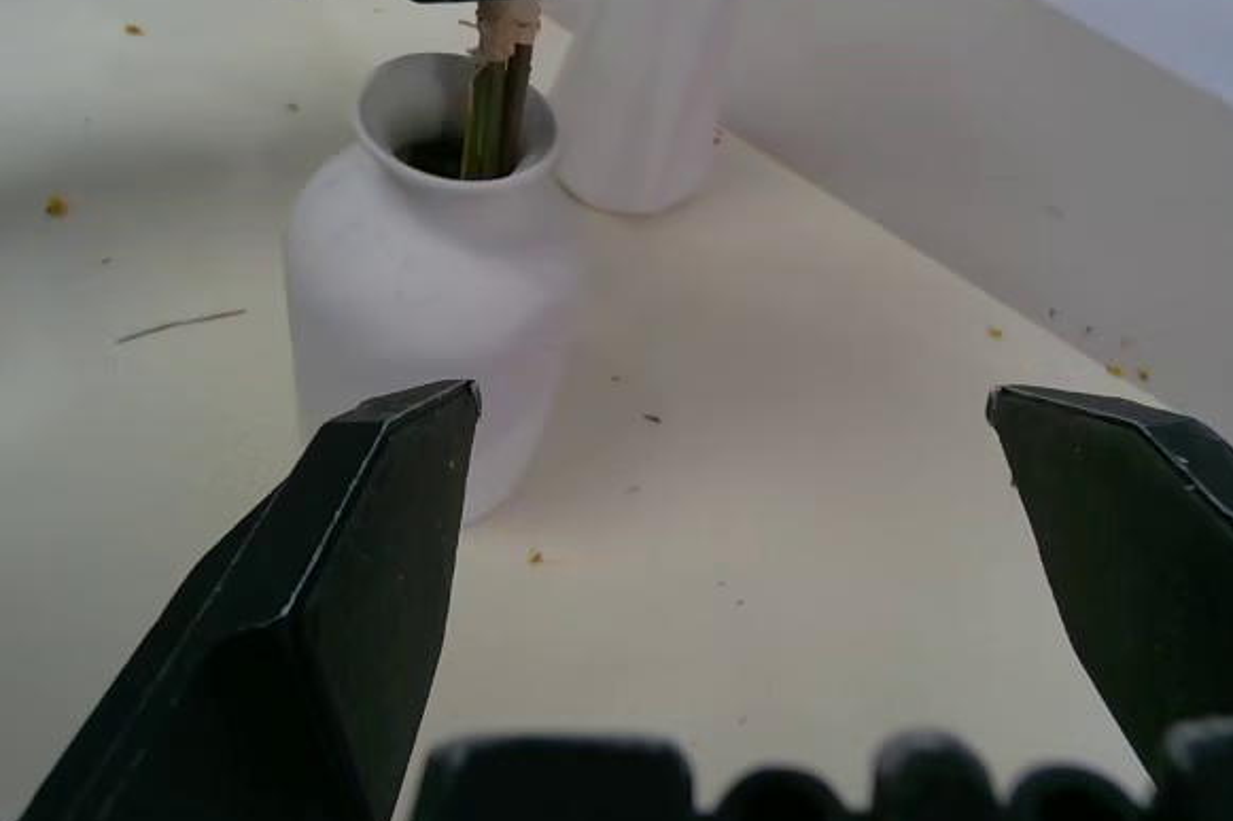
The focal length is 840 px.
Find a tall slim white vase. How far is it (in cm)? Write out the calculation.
Location: (639, 85)
Edges: (586, 19), (728, 45)
Size in pixels = √((728 − 586)² + (45 − 19)²) = 144 px
Real size ≈ 6.3 cm
Depth = focal length × real size / size in pixels = 840 × 6.3 / 144 = 36.8 cm
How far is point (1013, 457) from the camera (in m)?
0.100
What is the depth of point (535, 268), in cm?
21.1
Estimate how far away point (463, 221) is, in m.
0.200
